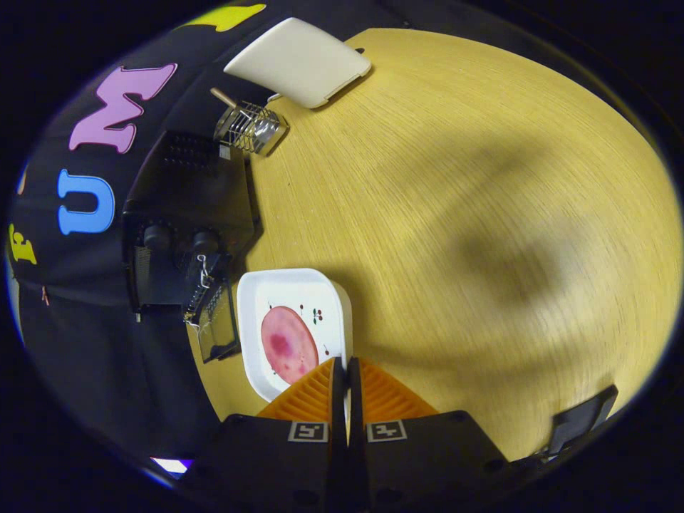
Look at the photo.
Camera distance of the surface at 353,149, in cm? 21.0
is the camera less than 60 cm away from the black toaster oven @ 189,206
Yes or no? yes
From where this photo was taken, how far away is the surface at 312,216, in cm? 23.8
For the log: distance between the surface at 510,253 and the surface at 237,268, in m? 0.354
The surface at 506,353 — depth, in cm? 11.9
